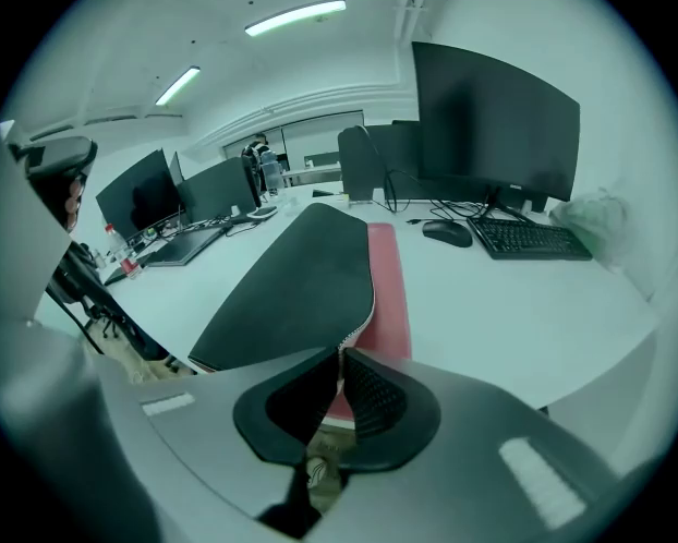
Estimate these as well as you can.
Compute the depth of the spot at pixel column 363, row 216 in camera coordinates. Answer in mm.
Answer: From where the picture was taken, the spot at pixel column 363, row 216 is about 450 millimetres away.
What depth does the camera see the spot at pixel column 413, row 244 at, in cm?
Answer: From the viewpoint of this photo, the spot at pixel column 413, row 244 is 31.0 centimetres away.
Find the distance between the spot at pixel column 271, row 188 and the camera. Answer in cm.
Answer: From the viewpoint of this photo, the spot at pixel column 271, row 188 is 70.9 centimetres away.
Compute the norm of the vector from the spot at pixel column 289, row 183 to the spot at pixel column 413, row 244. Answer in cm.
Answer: The spot at pixel column 289, row 183 and the spot at pixel column 413, row 244 are 360.4 centimetres apart.
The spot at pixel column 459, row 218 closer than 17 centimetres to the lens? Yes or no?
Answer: No.
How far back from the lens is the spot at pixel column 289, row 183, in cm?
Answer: Along the camera's viewing axis, the spot at pixel column 289, row 183 is 317.2 centimetres out.
